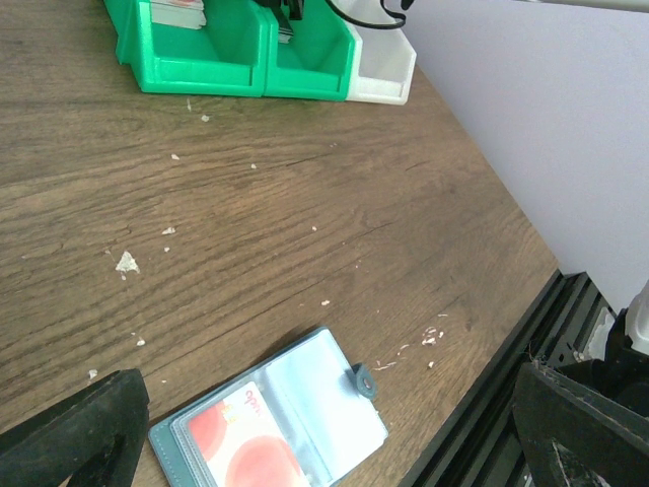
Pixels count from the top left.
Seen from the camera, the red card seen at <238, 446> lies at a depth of 259 millimetres.
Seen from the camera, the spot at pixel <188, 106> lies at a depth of 384 millimetres.
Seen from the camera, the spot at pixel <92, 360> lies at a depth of 247 millimetres.
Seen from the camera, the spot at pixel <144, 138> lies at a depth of 341 millimetres.
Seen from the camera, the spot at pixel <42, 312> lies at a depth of 243 millimetres.
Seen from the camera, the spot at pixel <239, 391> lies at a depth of 277 millimetres.
